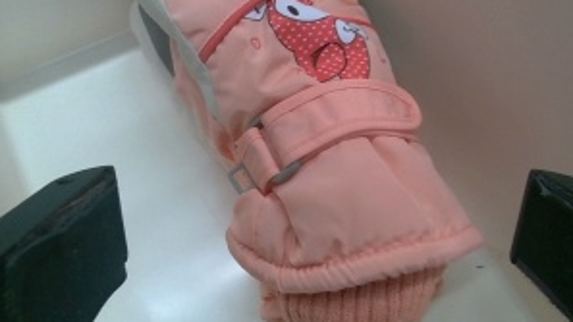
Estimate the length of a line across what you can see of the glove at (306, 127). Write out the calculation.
True span ≈ 7.7 cm
Opposite edges: (224, 167), (396, 84)
Span in the image = √((396 - 224)² + (167 - 84)²) = 191 px
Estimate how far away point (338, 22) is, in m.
0.161
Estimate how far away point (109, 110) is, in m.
0.246
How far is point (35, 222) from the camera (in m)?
0.068
